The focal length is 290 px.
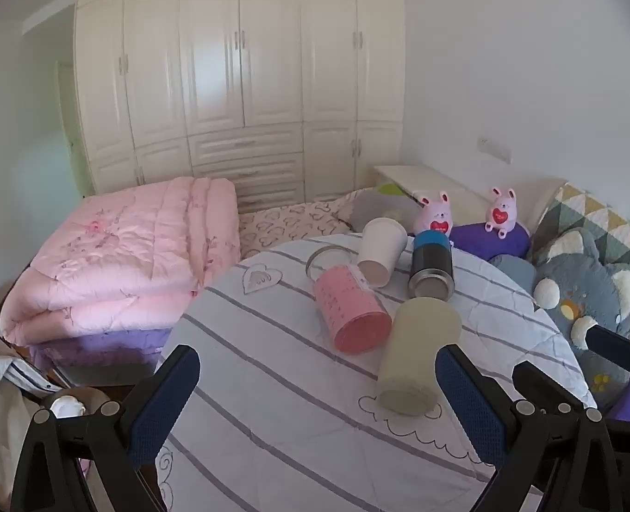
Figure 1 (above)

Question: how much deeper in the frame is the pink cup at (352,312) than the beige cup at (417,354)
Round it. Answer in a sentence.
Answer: I'd say 5 centimetres.

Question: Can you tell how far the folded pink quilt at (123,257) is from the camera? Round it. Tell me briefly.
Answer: Around 73 centimetres.

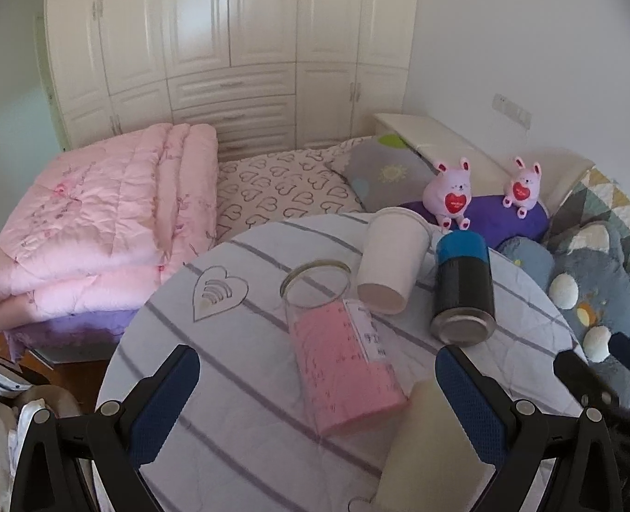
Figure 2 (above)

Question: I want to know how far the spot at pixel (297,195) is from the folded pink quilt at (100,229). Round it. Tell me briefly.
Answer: Around 75 centimetres, point to point.

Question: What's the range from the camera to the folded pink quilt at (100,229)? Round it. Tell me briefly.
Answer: Around 59 centimetres.

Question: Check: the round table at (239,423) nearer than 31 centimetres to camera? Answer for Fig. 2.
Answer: Yep

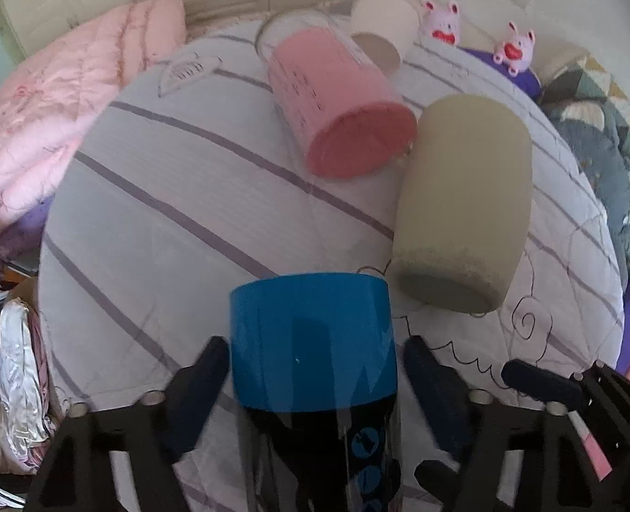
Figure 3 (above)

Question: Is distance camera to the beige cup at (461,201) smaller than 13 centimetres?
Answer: Yep

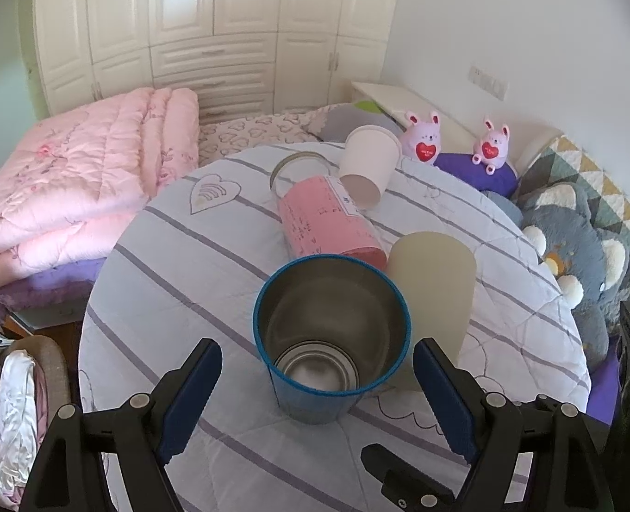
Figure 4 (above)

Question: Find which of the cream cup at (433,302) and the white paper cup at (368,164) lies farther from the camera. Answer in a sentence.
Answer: The white paper cup lies farther out.

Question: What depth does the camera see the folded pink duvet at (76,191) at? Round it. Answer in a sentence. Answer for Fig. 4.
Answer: I'd estimate 51 centimetres.

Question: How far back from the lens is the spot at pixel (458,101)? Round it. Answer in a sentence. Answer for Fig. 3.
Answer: The depth is 12 centimetres.

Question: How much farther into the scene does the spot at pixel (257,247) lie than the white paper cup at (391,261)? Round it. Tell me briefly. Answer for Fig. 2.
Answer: About 7 centimetres further away.

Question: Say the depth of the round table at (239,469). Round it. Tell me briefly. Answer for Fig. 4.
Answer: Depth: 14 centimetres.

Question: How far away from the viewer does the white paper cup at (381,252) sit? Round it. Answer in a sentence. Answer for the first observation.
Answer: It's roughly 38 centimetres from the lens.

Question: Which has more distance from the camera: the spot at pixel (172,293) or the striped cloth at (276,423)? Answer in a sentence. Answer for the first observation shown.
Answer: I'd go with the spot at pixel (172,293).

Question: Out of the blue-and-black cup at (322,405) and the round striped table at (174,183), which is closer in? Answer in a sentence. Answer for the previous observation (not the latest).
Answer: The blue-and-black cup is nearer the lens.

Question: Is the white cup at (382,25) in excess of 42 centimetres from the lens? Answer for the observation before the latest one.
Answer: Nope

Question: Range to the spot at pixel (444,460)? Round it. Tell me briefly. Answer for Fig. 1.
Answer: Roughly 19 centimetres.

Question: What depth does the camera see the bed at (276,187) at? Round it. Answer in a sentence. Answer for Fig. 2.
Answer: The camera is 116 centimetres from the bed at (276,187).

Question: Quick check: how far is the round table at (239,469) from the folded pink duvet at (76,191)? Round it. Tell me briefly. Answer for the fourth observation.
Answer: About 72 centimetres apart.

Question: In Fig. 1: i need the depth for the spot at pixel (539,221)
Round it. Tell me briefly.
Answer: Somewhere near 77 centimetres.

